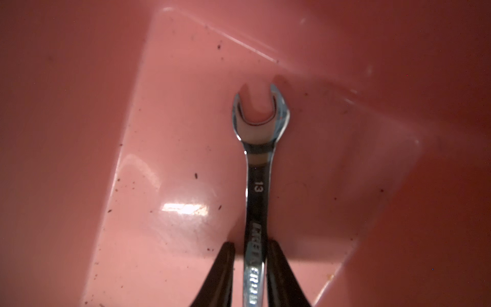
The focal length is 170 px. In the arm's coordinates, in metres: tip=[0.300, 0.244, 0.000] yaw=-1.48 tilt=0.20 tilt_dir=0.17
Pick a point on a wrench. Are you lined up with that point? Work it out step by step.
Wrench: pixel (258, 135)
Spot straight below the gripper: (246, 251)
Error right in the image: about 0.004 m
Error up in the image: about 0.060 m
Image right, in the arm's axes = (cos(yaw), sin(yaw)) = (cos(-1.48), sin(-1.48)) = (0.091, -0.996)
Image up, in the arm's axes = (-sin(yaw), cos(yaw)) = (0.996, 0.091)
Move = error right * image right + error up * image up = 0.004 * (0.091, -0.996) + 0.060 * (0.996, 0.091) = (0.060, 0.001) m
New position = tip + move = (0.300, 0.244) + (0.060, 0.001) = (0.360, 0.245) m
Distance to move = sqrt(0.060^2 + 0.001^2) = 0.060 m
Lined up (within 0.02 m)? 0.060 >= 0.02, so no
